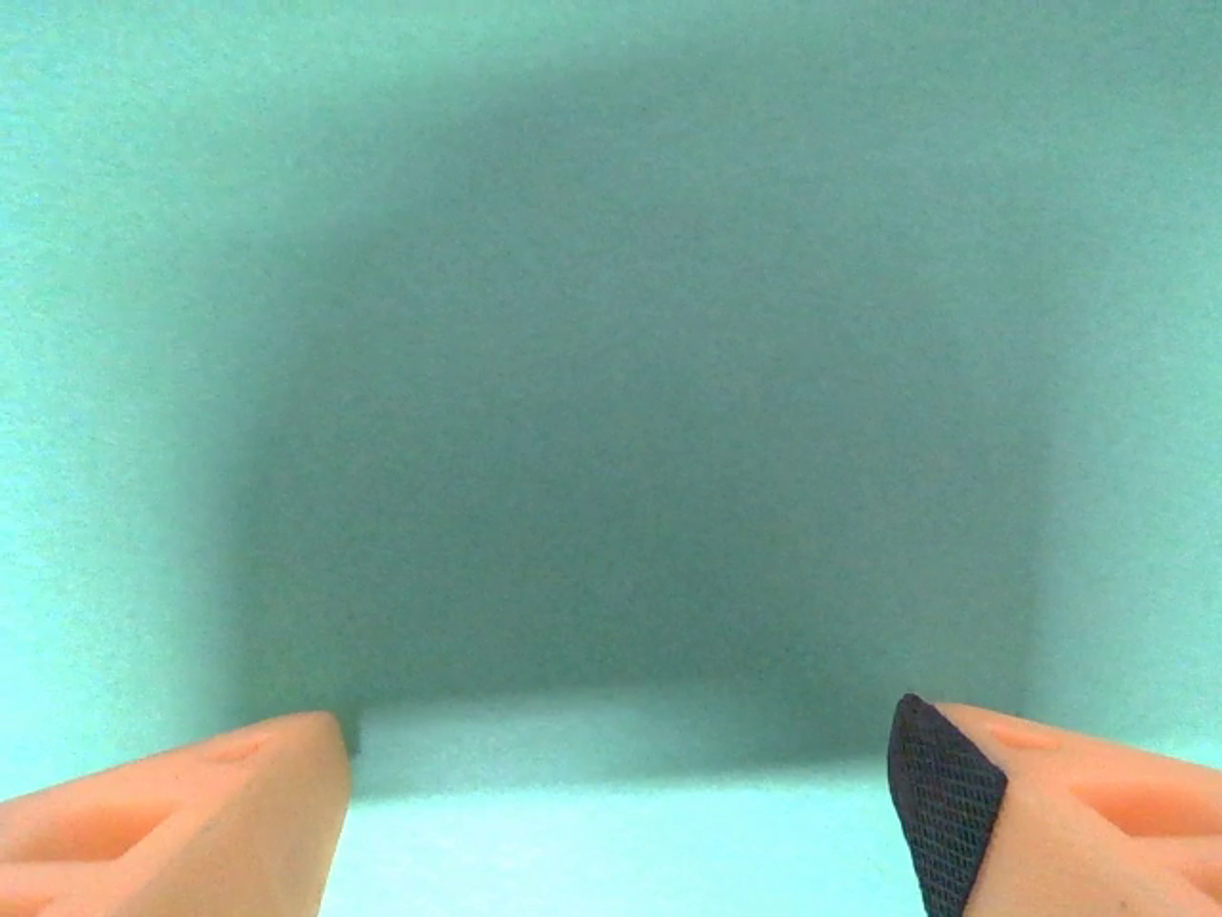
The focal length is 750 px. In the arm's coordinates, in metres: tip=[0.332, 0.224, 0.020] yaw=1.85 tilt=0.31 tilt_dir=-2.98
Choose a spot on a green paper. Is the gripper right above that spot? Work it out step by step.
Green paper: pixel (611, 287)
Going straight down, the gripper lands at: (623, 715)
Offset right in the image ≈ -0.001 m
Offset up in the image ≈ 0.057 m
Image right, in the arm's axes = (cos(yaw), sin(yaw)) = (cos(1.85), sin(1.85)) = (-0.276, 0.961)
Image up, in the arm's axes = (-sin(yaw), cos(yaw)) = (-0.961, -0.276)
Move = offset right × image right + offset up × image up = -0.001 × (-0.276, 0.961) + 0.057 × (-0.961, -0.276) = (-0.055, -0.017) m
Target = tip + move = (0.332, 0.224) + (-0.055, -0.017) = (0.277, 0.207) m
Length of the move = √((-0.055)² + (-0.017)²) = 0.058 m
Lined up (within 0.02 m)? 0.058 ≥ 0.02, so no
